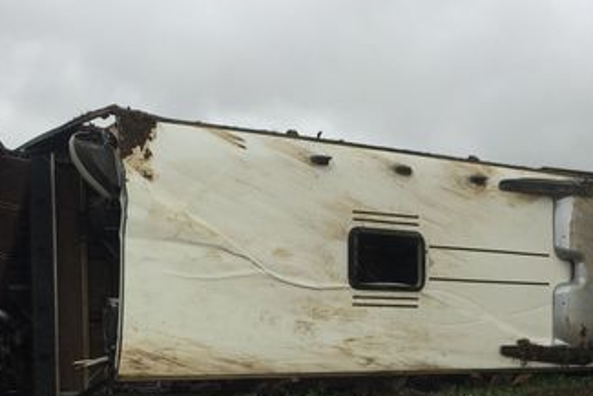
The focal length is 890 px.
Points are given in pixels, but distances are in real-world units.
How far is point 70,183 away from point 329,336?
7.74 ft

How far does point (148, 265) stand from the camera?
6.27 metres

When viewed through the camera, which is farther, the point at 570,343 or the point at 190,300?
the point at 570,343

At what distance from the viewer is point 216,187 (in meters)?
6.63

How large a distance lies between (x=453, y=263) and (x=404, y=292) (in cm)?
61

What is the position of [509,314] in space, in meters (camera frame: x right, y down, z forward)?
(1.93, 1.06, 8.11)

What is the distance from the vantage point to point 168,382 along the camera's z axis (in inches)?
264

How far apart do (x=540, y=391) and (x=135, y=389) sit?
374cm

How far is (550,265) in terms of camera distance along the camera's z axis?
8.45 m

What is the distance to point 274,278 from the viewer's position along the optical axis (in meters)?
6.84

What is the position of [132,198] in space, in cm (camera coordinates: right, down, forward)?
(-115, 0, 623)

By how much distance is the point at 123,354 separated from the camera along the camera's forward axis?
6.11m

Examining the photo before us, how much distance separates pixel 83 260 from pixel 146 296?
956mm

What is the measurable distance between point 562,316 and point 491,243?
3.42 ft

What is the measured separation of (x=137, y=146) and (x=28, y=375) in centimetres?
205

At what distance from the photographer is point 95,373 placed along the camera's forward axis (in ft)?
21.6

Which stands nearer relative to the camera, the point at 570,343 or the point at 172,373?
the point at 172,373

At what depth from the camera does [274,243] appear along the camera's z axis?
6.87m

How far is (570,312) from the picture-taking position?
328 inches

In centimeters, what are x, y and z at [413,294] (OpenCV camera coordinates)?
(98, 81, 751)
